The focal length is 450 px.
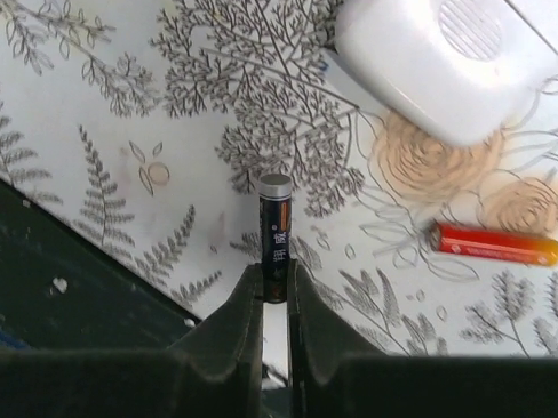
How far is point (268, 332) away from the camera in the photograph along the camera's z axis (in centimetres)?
18.0

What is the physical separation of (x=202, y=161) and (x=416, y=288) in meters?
0.092

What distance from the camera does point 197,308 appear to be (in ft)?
0.573

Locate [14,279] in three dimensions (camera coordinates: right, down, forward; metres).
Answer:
(-0.102, 0.027, 0.172)

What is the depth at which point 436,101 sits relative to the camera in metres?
0.119

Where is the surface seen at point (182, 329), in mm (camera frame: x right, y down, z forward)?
(-40, 50, 184)

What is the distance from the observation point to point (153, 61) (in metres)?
0.133

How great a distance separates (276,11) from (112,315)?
5.13 inches

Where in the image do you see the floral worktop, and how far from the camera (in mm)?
(145,77), 135 mm

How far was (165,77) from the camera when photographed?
0.442 ft

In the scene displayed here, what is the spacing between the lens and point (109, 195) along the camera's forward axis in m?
0.153

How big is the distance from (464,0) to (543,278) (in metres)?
0.110

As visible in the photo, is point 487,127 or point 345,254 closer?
point 487,127

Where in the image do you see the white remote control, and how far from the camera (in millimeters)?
[453, 42], 113 millimeters

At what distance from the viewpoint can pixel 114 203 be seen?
6.07 inches

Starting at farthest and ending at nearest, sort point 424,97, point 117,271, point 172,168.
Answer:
1. point 117,271
2. point 172,168
3. point 424,97

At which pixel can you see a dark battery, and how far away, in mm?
[276, 226], 135 mm

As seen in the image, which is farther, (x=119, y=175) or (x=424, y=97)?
(x=119, y=175)

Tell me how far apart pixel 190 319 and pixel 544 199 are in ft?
0.454

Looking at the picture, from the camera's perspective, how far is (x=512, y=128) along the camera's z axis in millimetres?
140
